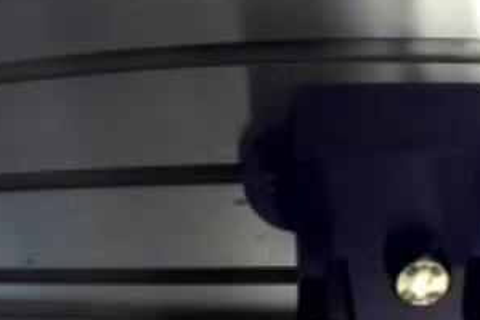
To reach the dark blue block at (418, 155), which vertical direction in the picture must the bolt at (421, 280) travel? Up.
To get the bolt at (421, 280) to the horizontal middle of the wrist-camera image, which way does it need to be moved sideways? Left.
Quick one: the bolt at (421, 280) wider than 36 mm? (yes/no) No.
To get the dark blue block at (418, 155) to the horizontal middle of the wrist-camera image, which way does it need to be moved sideways? Left.
